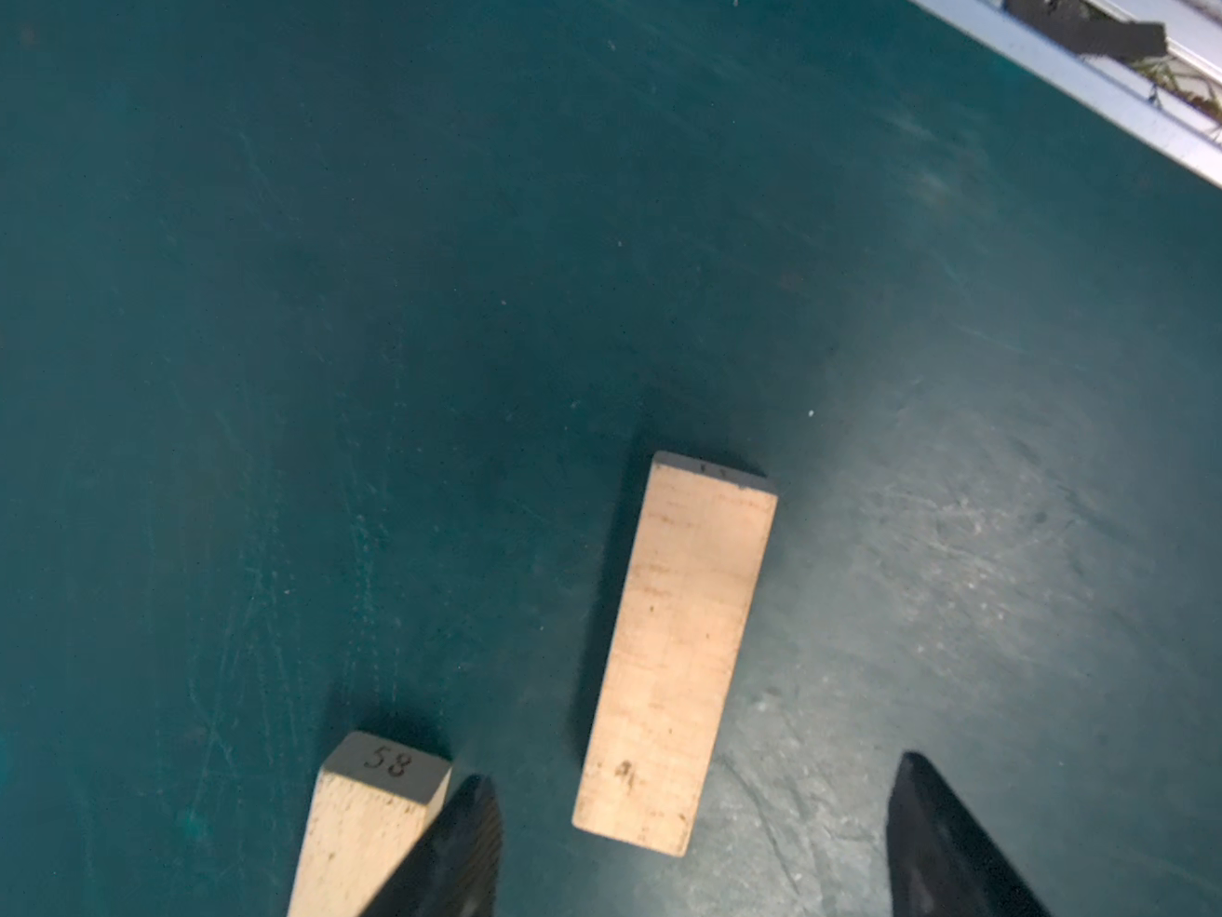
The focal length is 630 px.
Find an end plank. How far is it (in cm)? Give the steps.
Location: (672, 653)
Opposite edges: (627, 842), (718, 466)
Apparent size = sqrt((718 - 627)^2 + (842 - 466)^2) = 387 px
True size: about 7.6 cm
Distance = focal length * true size / apparent size = 630 * 7.6 / 387 = 12.4 cm
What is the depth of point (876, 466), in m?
0.13
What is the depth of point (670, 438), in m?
0.13
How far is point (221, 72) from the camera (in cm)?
12.5
